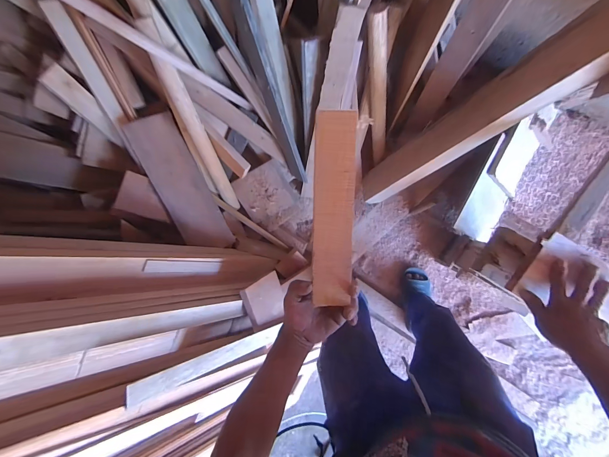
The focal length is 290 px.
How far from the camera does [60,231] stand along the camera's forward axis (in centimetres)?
91.9

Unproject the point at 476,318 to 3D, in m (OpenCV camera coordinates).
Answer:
(0.728, 0.382, 1.234)

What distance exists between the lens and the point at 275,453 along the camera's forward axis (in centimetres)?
142.3

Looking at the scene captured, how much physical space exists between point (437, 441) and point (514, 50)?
43.78 inches

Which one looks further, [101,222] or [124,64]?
[101,222]

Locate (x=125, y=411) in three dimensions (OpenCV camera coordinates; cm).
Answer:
(-33.9, 34.7, 55.2)

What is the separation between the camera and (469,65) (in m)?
0.702

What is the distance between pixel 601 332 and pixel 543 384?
1.065m

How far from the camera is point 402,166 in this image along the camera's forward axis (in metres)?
1.030

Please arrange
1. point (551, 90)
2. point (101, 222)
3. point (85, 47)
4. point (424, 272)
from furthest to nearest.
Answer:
point (424, 272) > point (101, 222) > point (85, 47) > point (551, 90)

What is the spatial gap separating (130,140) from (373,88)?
74.5cm

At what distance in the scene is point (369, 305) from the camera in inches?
49.59

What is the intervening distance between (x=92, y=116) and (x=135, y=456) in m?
0.972

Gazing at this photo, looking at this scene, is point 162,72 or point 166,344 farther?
point 166,344

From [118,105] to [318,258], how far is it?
2.764 ft

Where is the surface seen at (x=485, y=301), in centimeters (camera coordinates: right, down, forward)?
(76.9, 31.1, 124.0)

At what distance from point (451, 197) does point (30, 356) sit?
4.234 ft

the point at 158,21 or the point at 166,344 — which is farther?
the point at 166,344

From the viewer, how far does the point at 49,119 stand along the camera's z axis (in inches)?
36.24

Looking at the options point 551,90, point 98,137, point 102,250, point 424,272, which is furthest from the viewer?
point 424,272

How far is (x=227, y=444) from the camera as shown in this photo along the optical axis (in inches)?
15.89

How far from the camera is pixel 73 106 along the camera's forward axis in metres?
0.838

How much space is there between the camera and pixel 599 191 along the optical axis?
631 mm
